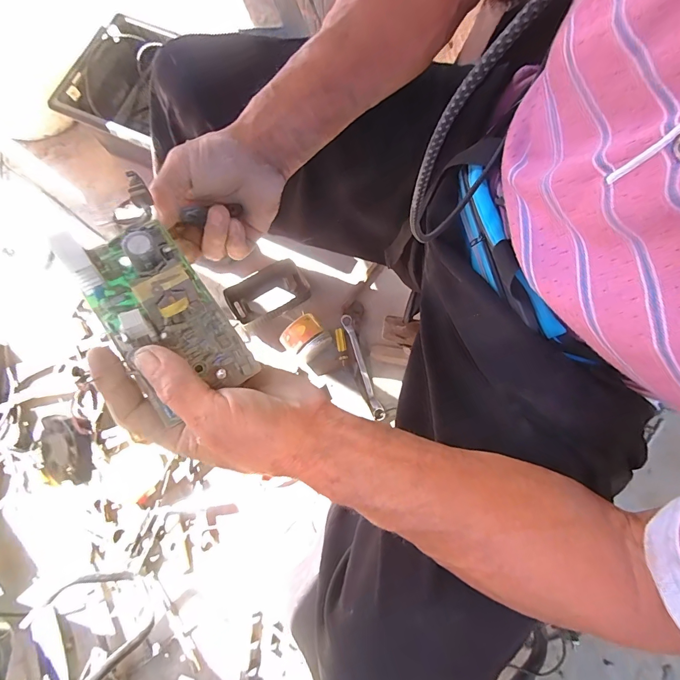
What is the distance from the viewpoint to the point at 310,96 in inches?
12.84

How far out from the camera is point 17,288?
84.6 cm

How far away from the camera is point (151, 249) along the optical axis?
9.53 inches

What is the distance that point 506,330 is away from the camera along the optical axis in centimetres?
34.1

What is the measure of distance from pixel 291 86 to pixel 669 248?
0.968ft

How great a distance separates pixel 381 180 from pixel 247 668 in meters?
0.837

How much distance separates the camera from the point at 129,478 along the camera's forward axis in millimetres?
742

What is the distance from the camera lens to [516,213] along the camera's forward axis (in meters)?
0.298

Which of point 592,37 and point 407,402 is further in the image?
point 407,402

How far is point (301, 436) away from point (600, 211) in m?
0.221

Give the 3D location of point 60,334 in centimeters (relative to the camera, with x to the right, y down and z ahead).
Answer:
(-58.3, -1.1, 80.7)

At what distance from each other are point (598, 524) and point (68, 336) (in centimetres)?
92.6

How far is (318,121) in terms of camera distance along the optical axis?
336 millimetres

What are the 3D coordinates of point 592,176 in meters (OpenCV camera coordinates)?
(0.147, -0.095, 0.225)

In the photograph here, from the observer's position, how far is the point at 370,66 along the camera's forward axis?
0.328m

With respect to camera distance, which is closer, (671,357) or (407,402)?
(671,357)

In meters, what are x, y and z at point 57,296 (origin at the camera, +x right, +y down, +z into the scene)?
(-0.592, -0.092, 0.812)

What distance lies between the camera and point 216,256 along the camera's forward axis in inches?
14.18

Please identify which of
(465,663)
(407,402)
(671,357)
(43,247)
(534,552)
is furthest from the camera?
(43,247)

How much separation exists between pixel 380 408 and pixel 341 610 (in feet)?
1.626

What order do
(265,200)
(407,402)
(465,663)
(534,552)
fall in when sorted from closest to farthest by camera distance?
(534,552), (465,663), (265,200), (407,402)

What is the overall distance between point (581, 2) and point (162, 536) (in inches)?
35.25

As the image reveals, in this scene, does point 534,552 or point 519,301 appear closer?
point 534,552
